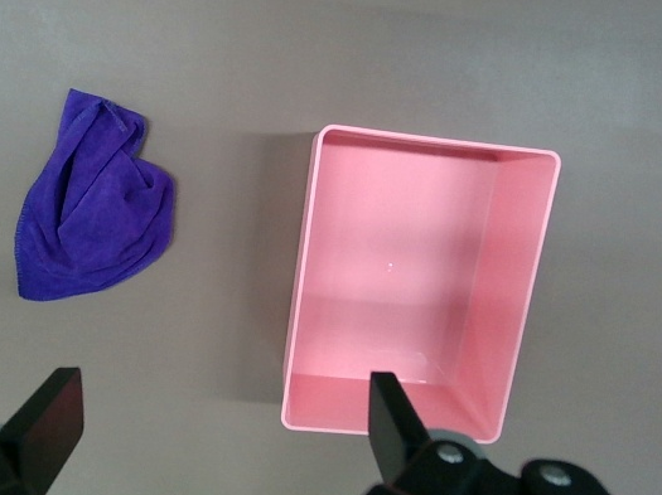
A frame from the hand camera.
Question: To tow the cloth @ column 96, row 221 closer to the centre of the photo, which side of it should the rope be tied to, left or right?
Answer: Right.

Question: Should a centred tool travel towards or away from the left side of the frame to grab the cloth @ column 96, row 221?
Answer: Towards.

